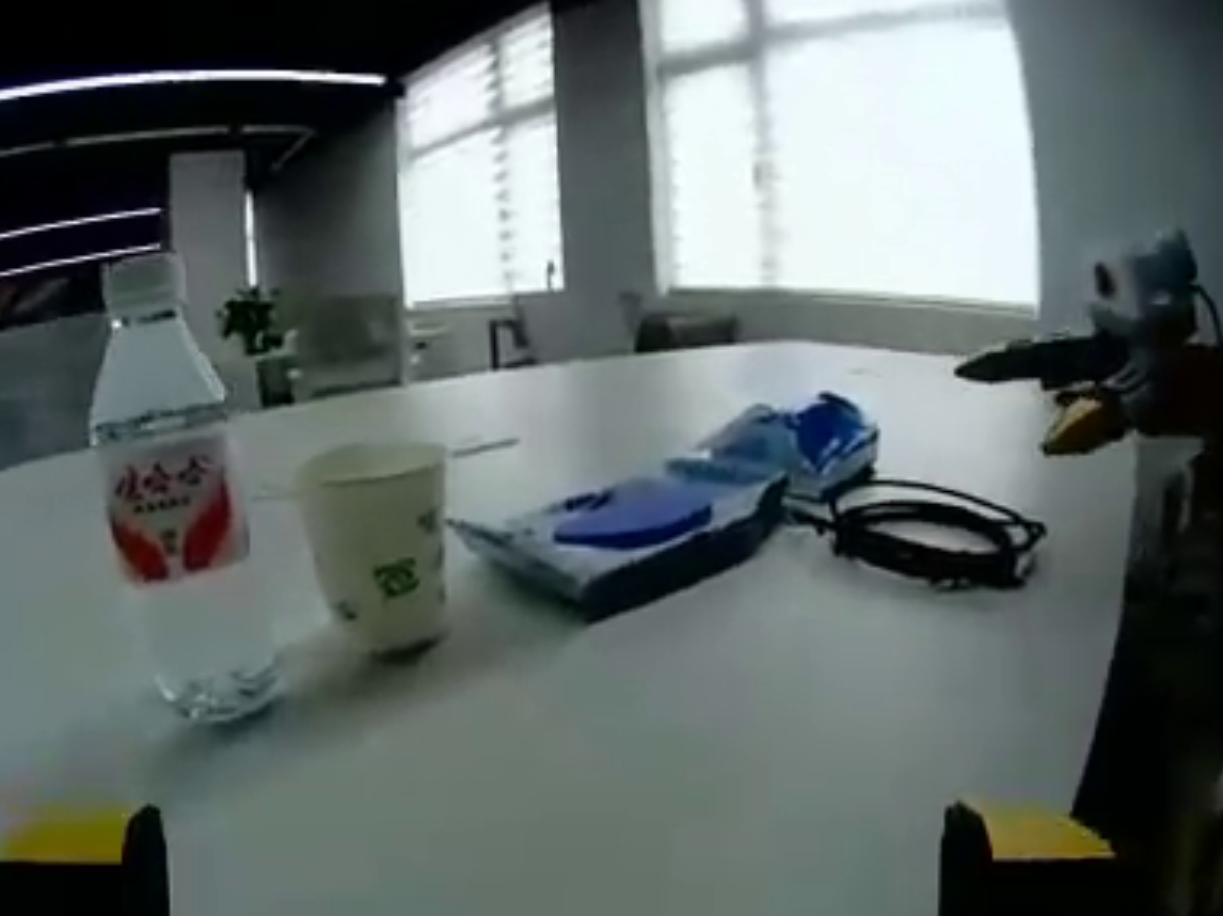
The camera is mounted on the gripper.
To move the white paper cup away from the middle of the image, do I slide it left or right?

left

With the gripper at the image centre, which of its sides is more likely to bump the bottle near (193, 584), left or right?

left

If this photo were printed on thin paper and viewed from the front, which side would the white paper cup be on, right or left?

left

Which side of the image, right or left, is farther from the bottle near (193, 584)?

right

